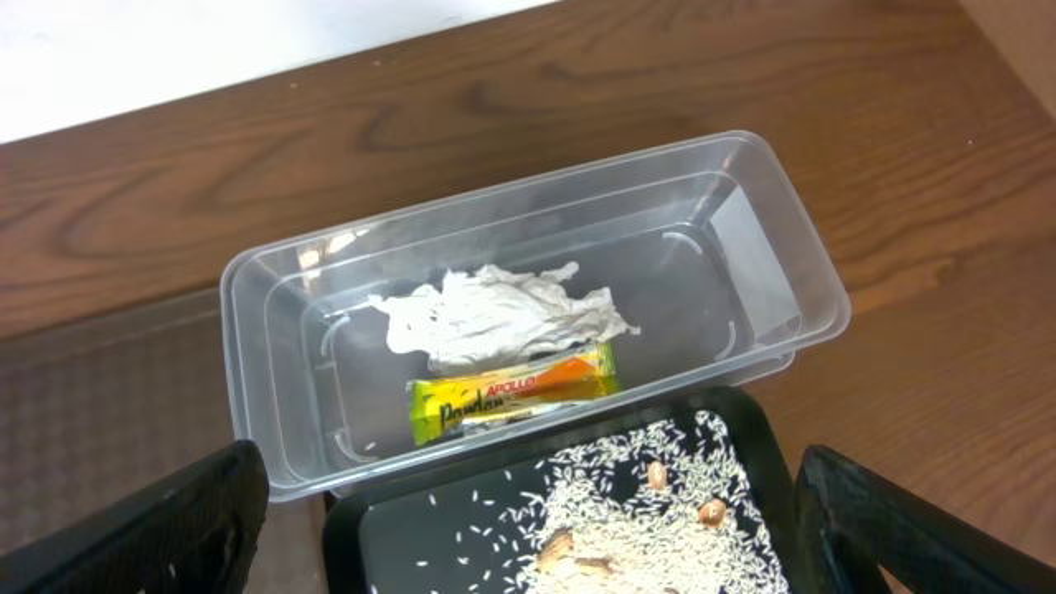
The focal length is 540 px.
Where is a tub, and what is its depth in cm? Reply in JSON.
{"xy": [792, 216], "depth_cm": 30.8}
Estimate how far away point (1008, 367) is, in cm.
38.9
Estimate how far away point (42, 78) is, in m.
0.39
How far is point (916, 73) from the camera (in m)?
0.48
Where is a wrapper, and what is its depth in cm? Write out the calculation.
Pixel: (515, 391)
Edges: (411, 415), (610, 361)
Size in the image = √((610 - 411)² + (415 - 361)²) = 206 px
Physical size ≈ 13.3 cm
Depth = focal length × physical size / size in the image = 540 × 13.3 / 206 = 34.9 cm
